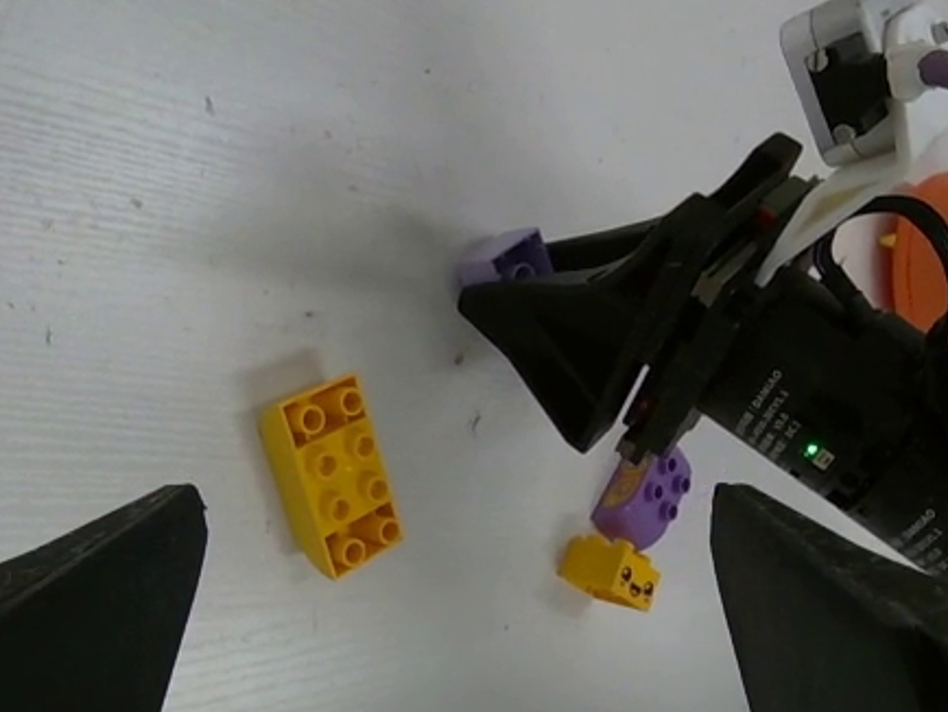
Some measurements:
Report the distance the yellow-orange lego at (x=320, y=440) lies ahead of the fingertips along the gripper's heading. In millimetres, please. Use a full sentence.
Only counting the approach direction, the yellow-orange lego at (x=320, y=440) is forward of the fingertip plane by 86 millimetres.
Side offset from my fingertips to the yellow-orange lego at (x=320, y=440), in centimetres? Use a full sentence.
The side-to-side move that centers the gripper on the yellow-orange lego at (x=320, y=440) is 4.7 centimetres left.
